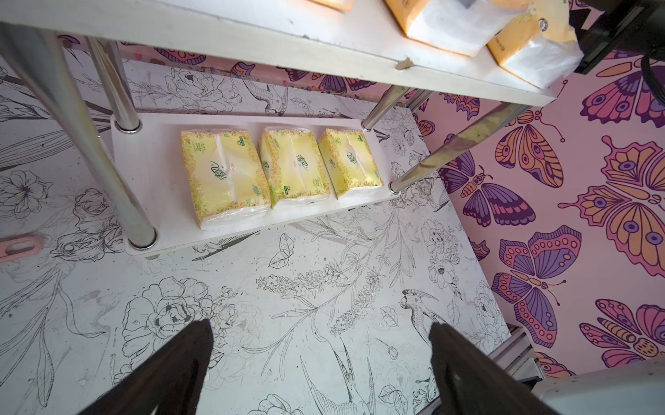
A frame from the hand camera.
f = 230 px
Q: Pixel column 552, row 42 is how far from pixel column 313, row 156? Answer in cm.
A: I get 30 cm.
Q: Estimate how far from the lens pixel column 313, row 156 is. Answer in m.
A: That's 0.40 m.
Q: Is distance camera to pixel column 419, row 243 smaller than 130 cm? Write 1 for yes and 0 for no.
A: 1
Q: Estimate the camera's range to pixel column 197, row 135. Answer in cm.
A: About 32 cm.
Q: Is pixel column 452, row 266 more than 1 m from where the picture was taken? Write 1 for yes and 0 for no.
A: 0
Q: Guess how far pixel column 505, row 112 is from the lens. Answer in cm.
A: The depth is 31 cm.
